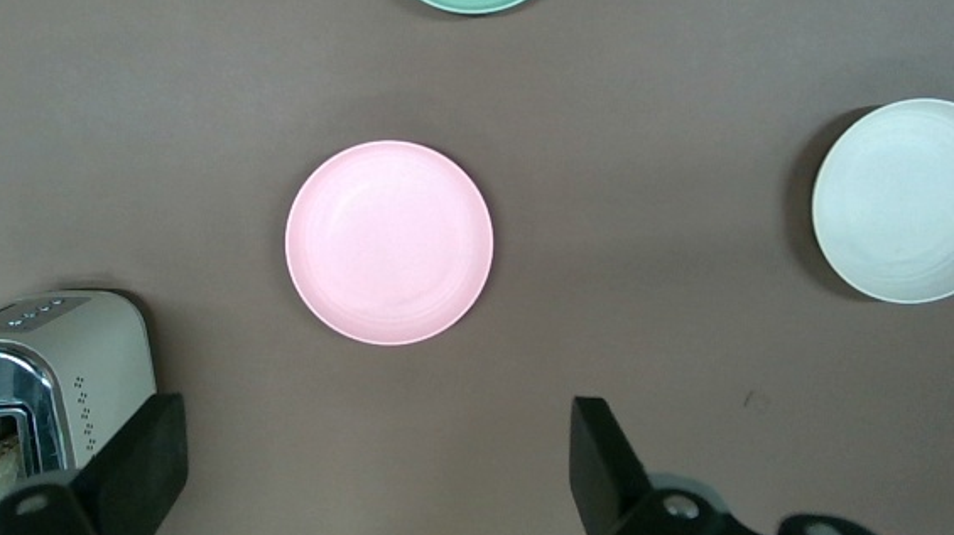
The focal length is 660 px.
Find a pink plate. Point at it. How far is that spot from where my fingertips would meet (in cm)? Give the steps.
Where the fingertips would meet: at (377, 436), depth ≈ 16.4 cm
Pink plate: at (389, 243), depth ≈ 64.1 cm
Forward = object depth - fingertip depth = 64.1 - 16.4 = 47.7 cm
Right of the fingertips ≈ -1.9 cm
Down from the fingertips ≈ -0.9 cm
Straight-line distance = √(forward² + right² + down²) = √(47.7² + (-1.9)² + (-0.9)²) = 47.7 cm
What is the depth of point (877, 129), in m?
0.619
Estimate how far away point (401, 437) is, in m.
0.668
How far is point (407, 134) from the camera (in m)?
0.637
